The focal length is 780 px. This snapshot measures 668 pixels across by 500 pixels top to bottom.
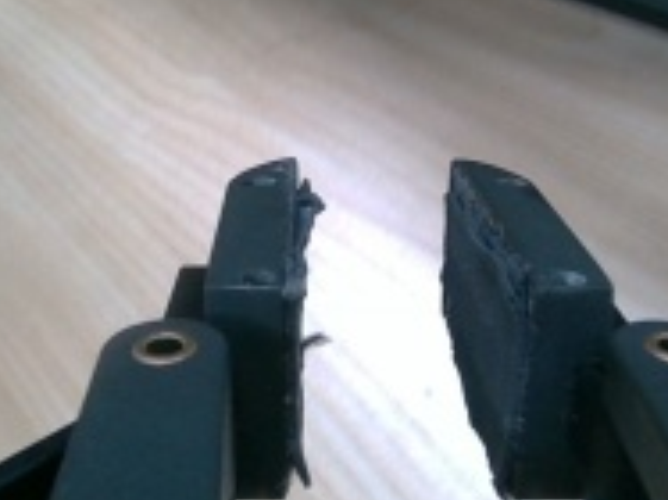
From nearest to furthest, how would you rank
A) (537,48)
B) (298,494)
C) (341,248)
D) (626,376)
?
(626,376) → (298,494) → (341,248) → (537,48)

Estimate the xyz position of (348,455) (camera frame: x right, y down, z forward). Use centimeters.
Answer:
(0.3, 5.2, 20.2)

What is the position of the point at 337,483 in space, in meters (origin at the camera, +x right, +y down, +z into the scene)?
(0.001, 0.058, 0.198)

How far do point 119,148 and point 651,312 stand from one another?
0.608 ft

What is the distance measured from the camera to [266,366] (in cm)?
7.9

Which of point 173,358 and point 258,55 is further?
point 258,55

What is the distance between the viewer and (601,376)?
0.08m

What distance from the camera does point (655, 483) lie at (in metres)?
0.06

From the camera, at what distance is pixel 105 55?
1.019 feet

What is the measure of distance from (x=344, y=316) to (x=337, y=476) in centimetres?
4.4

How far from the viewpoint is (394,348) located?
0.21 metres

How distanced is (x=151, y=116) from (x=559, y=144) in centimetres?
14.6

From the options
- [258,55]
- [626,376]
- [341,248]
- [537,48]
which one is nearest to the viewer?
[626,376]

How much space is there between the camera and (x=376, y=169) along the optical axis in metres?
0.25

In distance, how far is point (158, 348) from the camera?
0.07 metres

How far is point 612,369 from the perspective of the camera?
0.07 meters

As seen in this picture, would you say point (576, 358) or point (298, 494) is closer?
point (576, 358)

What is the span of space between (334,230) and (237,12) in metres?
0.12

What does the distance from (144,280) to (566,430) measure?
18.5 centimetres

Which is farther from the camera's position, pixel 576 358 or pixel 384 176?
pixel 384 176

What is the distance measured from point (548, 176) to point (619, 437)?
16.3 centimetres

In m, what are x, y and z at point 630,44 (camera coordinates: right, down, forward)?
(0.095, -0.066, 0.245)

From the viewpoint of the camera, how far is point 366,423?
0.672 feet
